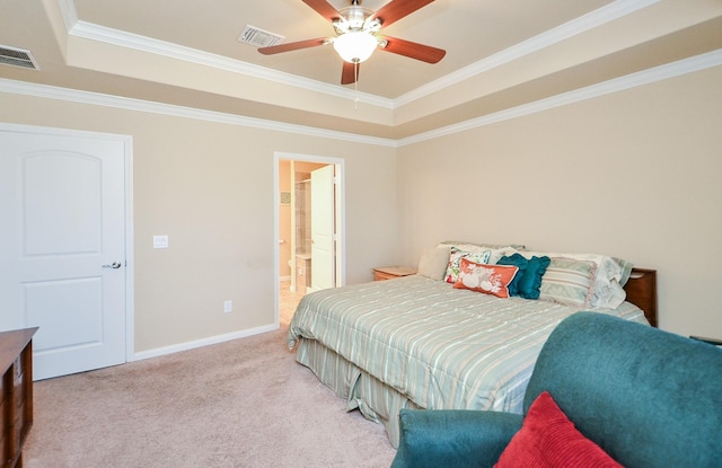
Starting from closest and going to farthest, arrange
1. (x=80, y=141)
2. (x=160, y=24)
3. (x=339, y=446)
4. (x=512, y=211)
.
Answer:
(x=339, y=446) → (x=160, y=24) → (x=80, y=141) → (x=512, y=211)

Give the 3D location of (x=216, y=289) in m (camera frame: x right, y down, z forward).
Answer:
(-1.53, 0.58, 3.68)

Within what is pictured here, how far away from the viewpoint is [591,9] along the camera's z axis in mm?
2322

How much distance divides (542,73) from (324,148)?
250 cm

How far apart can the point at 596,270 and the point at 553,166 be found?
1107 millimetres

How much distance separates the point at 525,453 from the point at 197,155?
361cm

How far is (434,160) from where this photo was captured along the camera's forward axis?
4426 mm

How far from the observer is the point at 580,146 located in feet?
10.1

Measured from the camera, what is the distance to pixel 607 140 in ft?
9.55

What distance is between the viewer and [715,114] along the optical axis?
239 cm

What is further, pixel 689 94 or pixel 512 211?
pixel 512 211

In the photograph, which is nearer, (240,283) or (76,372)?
(76,372)

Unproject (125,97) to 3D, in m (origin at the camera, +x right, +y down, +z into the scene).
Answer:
(-2.10, -1.22, 3.12)

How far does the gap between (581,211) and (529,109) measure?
110 cm

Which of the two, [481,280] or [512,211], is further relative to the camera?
[512,211]

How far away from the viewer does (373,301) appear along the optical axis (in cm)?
271

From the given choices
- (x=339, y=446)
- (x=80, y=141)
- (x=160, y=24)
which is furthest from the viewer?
(x=80, y=141)

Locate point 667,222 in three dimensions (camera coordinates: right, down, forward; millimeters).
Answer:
(2292, -84, 2605)

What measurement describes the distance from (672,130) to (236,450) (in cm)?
368

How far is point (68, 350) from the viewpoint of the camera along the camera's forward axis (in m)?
2.96

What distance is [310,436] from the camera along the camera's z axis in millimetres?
2123

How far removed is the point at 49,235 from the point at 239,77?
81.6 inches

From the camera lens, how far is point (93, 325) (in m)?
3.06
